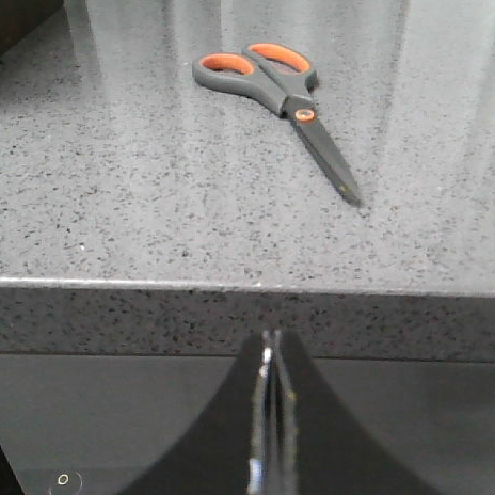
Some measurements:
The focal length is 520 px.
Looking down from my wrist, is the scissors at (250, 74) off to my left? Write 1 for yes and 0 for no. 1
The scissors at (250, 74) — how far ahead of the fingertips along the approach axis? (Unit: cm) 25.5 centimetres.
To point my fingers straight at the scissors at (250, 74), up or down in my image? Up.
